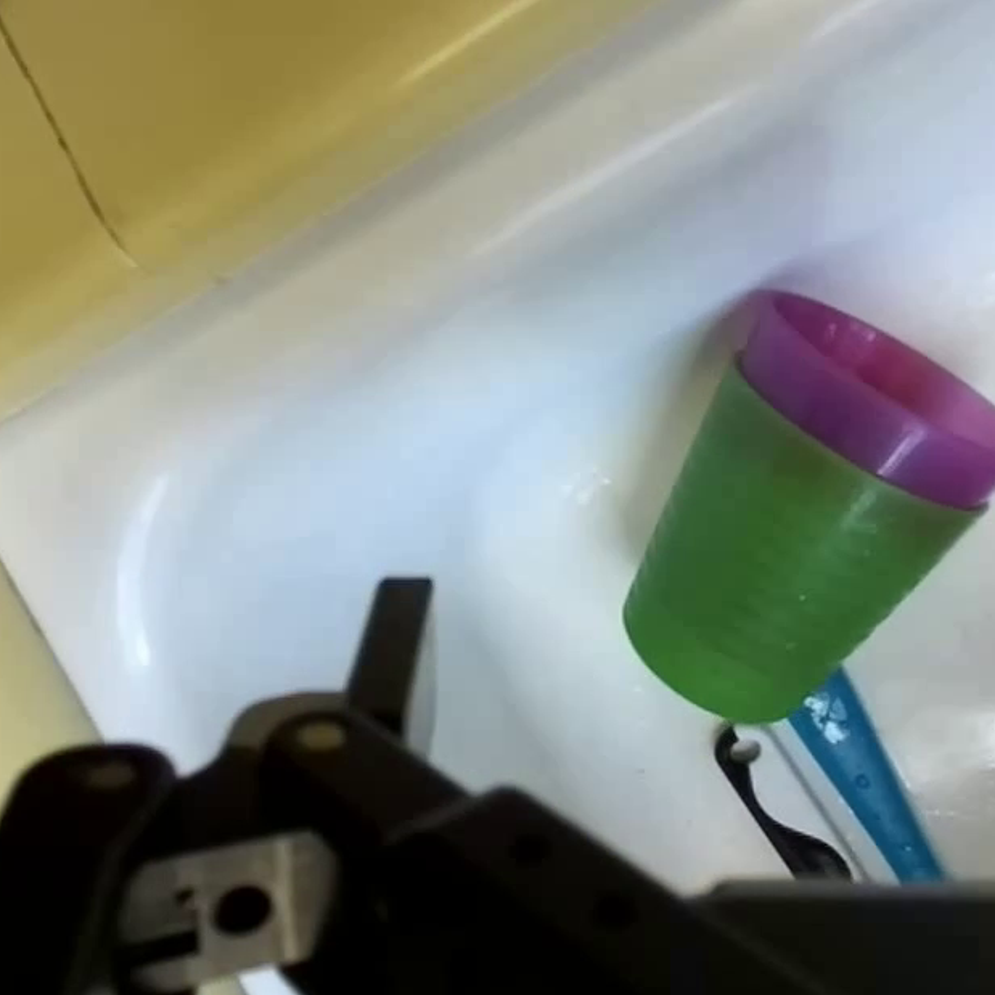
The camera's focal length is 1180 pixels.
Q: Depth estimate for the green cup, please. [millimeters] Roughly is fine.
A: 290
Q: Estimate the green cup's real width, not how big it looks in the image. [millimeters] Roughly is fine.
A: 61
